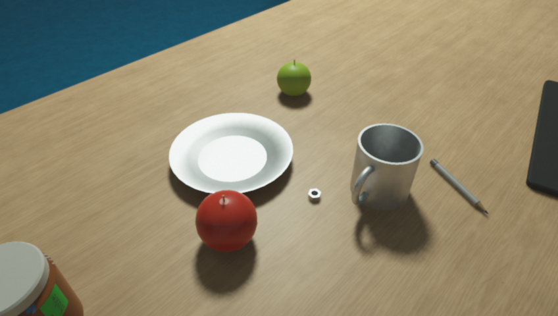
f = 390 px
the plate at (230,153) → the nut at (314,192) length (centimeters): 15.5
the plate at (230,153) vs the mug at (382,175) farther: plate
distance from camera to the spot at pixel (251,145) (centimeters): 63.9
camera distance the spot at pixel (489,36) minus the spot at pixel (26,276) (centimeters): 60.9
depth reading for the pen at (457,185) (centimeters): 56.4
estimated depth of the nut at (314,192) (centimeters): 56.0
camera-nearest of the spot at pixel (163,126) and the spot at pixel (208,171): spot at pixel (208,171)
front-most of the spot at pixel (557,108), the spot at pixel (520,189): spot at pixel (520,189)
